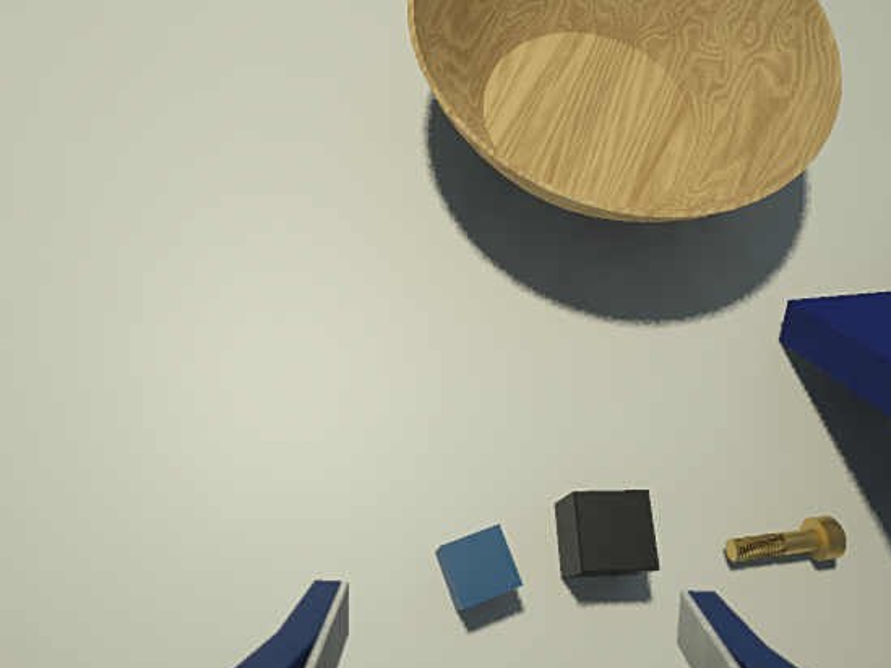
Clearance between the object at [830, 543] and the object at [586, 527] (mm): 34 millimetres
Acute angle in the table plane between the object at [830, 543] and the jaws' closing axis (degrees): 9 degrees
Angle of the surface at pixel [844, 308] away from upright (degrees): 47 degrees
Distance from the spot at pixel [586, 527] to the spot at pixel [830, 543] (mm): 91 millimetres
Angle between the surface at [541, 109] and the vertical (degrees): 90 degrees
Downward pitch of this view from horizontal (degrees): 66 degrees
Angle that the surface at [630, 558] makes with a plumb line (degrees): 90 degrees
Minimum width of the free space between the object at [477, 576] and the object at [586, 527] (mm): 18 millimetres
